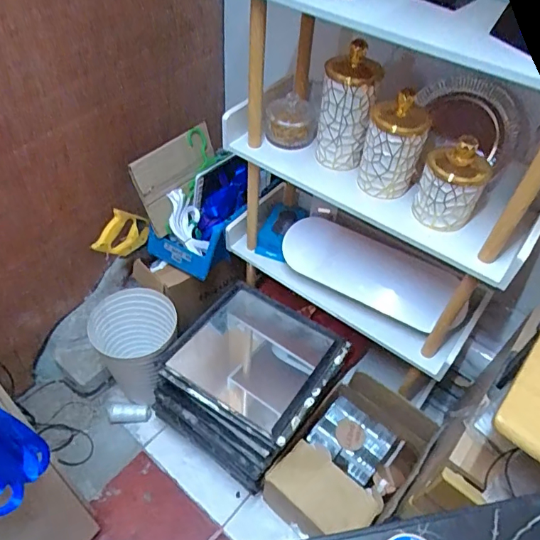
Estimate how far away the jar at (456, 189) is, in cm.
79.5
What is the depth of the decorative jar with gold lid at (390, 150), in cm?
83.3
